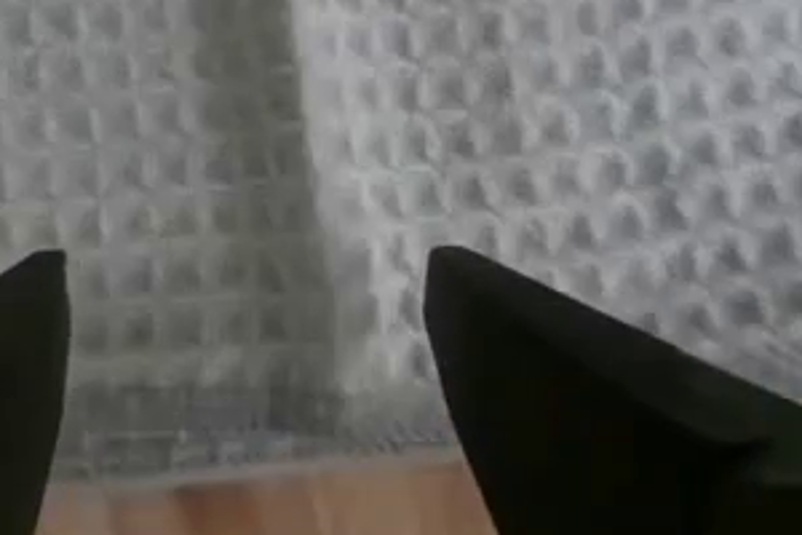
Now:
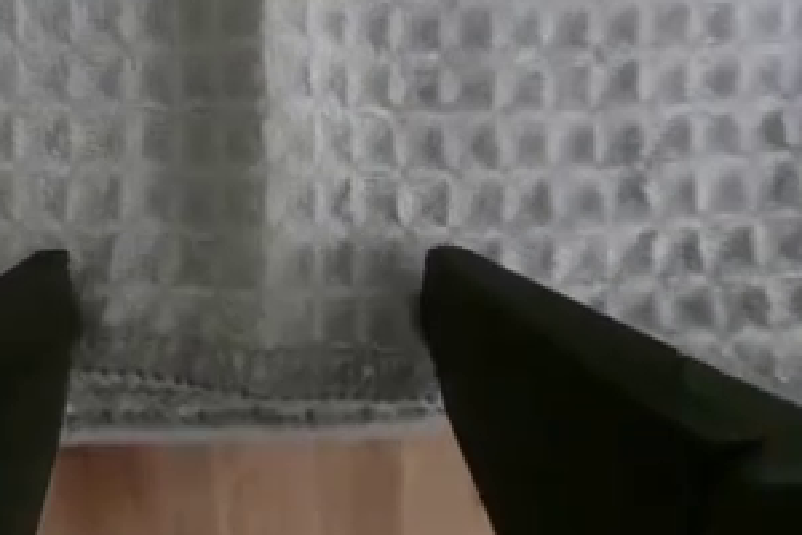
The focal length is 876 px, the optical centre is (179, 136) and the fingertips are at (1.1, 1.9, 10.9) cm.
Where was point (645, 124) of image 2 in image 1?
[670, 145]
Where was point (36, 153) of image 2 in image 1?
[120, 239]
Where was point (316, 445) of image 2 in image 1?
[407, 470]
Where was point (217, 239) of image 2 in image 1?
[289, 301]
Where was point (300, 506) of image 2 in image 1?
[399, 533]
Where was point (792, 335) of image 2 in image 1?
out of view
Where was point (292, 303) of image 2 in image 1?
[364, 350]
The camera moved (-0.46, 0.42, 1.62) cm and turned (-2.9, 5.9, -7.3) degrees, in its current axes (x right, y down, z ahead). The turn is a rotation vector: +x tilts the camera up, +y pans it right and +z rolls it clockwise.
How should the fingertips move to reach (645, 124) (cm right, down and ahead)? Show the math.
Same point in image 1: (670, 145)
Lens distortion: small
Without the rotation = (670, 145) rotated by (2.9, -5.9, 7.3) degrees = (555, 155)
Disparity in x = 555 − 645 = -90 px
Pixels from centre = 555 − 179 = 376 px
Depth = (focal length × move right − pixels from centre × move ahead) ÷ disparity = (876 × (-0.46) − 376 × 1.62) ÷ (-90) = (-402.96 − 609.12) ÷ (-90) = -1012.08 ÷ (-90) = 11.2 cm
Right of the camera = (x − centre x) × depth ÷ focal length = (645 − 179) × 11.2 ÷ 876 = 6.0 cm
Down from the camera = (y − centre y) × depth ÷ focal length = (124 − 136) × 11.2 ÷ 876 = -0.2 cm
Offset = (right, down, depth) − fingertips = (6.0, -0.2, 11.2) − (1.1, 1.9, 10.9) = (4.9, -2.1, 0.3) cm
Between the fingers? maybe
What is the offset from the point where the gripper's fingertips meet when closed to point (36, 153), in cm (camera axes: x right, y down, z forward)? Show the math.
Same point in image 1: (120, 239)
Lens distortion: small
Without the rotation = (120, 239) rotated by (2.9, -5.9, 7.3) degrees = (19, 181)
Disparity in y = 181 − 153 = 28 px
Pixels from centre = 181 − 136 = 45 px
Depth = (focal length × move down − pixels from centre × move ahead) ÷ disparity = (876 × 0.42 − 45 × 1.62) ÷ 28 = (367.92 − 72.9) ÷ 28 = 295.02 ÷ 28 = 10.5 cm
Right of the camera = (x − centre x) × depth ÷ focal length = (36 − 179) × 10.5 ÷ 876 = -1.7 cm
Down from the camera = (y − centre y) × depth ÷ focal length = (153 − 136) × 10.5 ÷ 876 = 0.2 cm
Offset = (right, down, depth) − fingertips = (-1.7, 0.2, 10.5) − (1.1, 1.9, 10.9) = (-2.8, -1.7, -0.4) cm
Between the fingers? maybe
